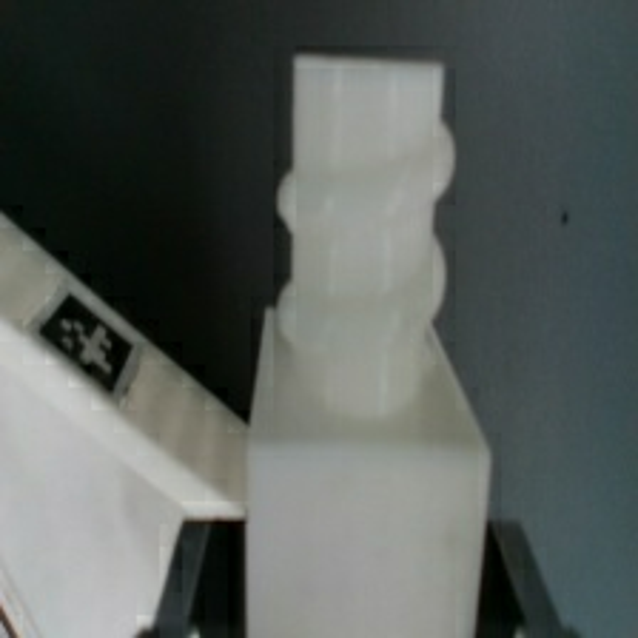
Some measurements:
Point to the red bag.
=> Not in this picture.
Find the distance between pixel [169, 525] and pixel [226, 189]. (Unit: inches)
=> 2.7
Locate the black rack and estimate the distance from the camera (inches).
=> Black rack not found.
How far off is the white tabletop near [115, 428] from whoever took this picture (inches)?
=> 4.5
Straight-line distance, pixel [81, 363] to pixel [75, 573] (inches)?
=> 2.4
